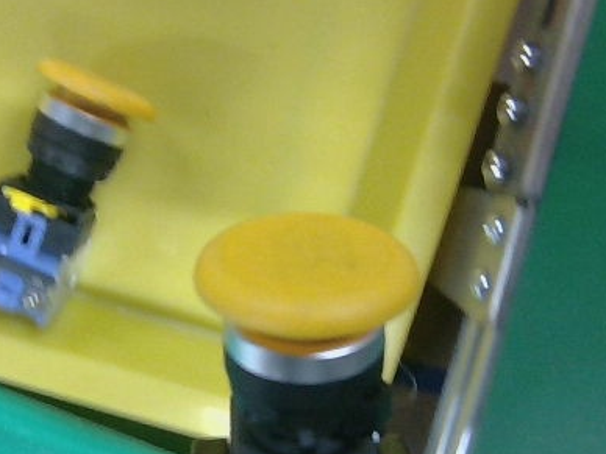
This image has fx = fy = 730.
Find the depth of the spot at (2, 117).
approx. 26.5 cm
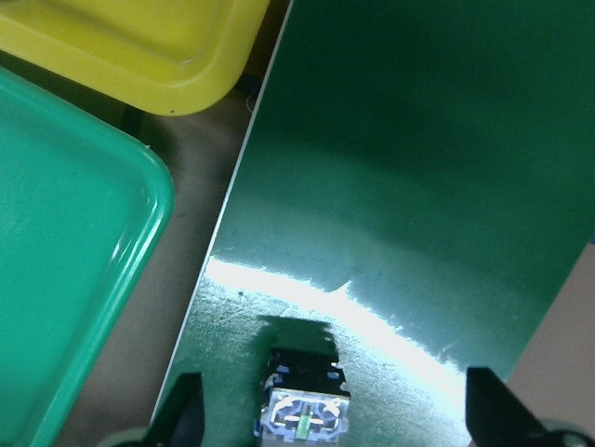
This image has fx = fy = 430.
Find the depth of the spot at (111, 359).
approx. 27.2 cm
